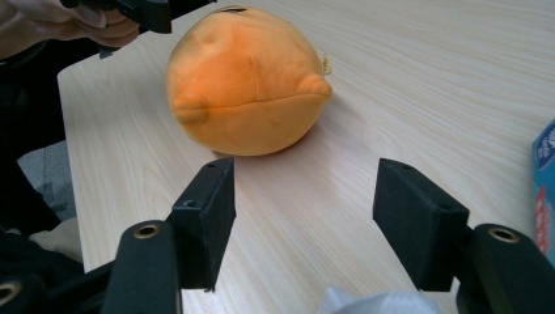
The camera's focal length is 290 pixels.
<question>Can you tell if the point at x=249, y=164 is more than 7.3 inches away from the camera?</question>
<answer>Yes.</answer>
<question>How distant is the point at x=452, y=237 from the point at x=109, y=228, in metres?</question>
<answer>0.251 metres.</answer>
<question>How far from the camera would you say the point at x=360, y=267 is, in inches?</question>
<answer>6.9 inches.</answer>
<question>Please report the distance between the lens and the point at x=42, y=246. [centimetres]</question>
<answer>32.7 centimetres.</answer>
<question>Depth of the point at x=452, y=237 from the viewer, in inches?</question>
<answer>2.8 inches.</answer>
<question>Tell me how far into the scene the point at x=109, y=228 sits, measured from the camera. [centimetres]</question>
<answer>23.6 centimetres.</answer>
